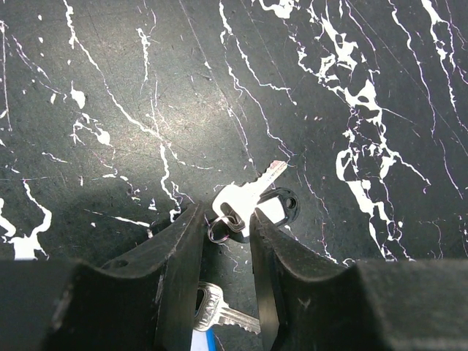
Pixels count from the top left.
What lateral correction lines the TCP up with the silver key located at (213,312)?
=> Left 0.2 inches
